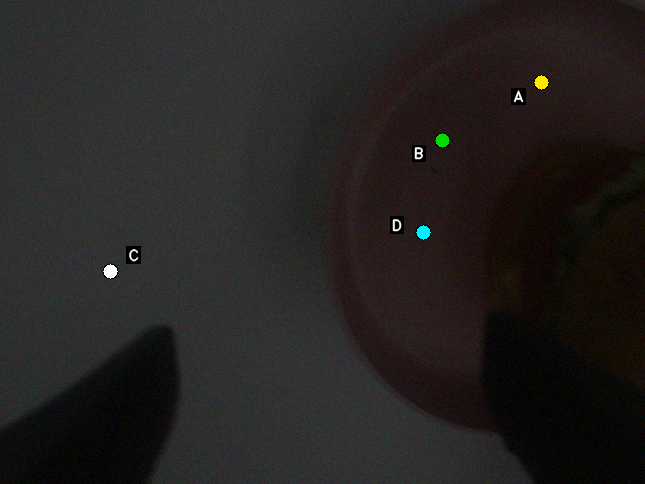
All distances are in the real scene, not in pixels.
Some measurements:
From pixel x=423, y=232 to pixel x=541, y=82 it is 86 millimeters.
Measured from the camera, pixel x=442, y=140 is 228 millimeters away.
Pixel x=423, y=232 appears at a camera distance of 236 millimeters.
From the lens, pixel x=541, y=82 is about 229 millimeters away.
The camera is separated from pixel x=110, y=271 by 208 millimeters.
